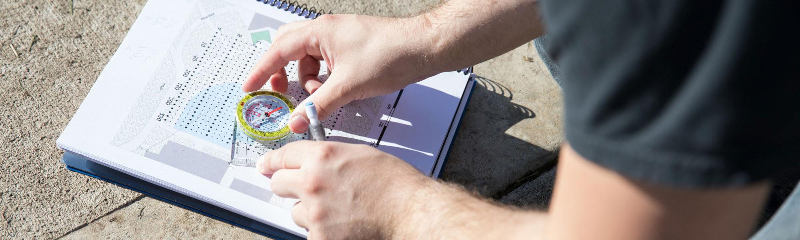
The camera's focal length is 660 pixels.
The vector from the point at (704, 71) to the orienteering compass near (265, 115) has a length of 17 inches.
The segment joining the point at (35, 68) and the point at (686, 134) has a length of 27 inches.
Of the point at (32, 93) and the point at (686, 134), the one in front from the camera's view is the point at (686, 134).
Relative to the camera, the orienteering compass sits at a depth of 26 inches.
